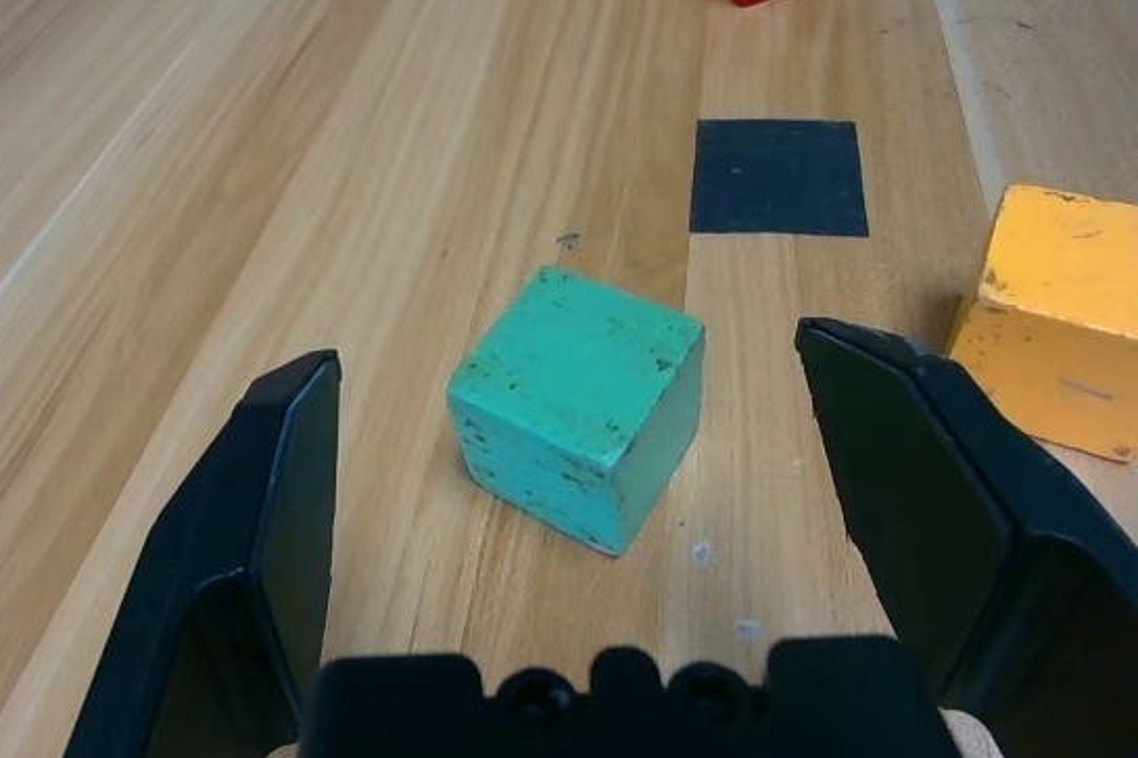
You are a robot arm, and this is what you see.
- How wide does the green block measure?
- roughly 56 mm
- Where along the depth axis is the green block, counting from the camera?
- It's about 171 mm away.
